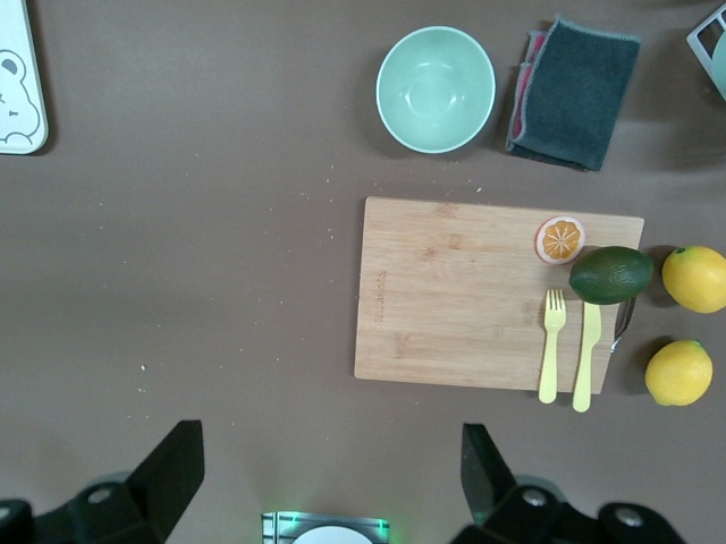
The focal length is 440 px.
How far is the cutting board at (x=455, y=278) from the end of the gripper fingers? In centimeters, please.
Distance from the claw tips to the cutting board at (x=455, y=278) is estimated at 39.5cm.

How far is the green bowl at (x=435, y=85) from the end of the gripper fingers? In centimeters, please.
Distance from the claw tips to the green bowl at (x=435, y=85) is estimated at 41.7cm.

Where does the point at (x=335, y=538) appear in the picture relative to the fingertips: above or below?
In the picture, the point at (x=335, y=538) is below the fingertips.

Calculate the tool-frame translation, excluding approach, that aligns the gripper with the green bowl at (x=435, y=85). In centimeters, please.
In the gripper's own frame, pointing the fingers straight at the green bowl at (x=435, y=85) calls for a shift of 8.9cm right and 22.7cm up.

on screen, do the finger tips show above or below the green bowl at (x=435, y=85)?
The finger tips appear below the green bowl at (x=435, y=85) in the photo.

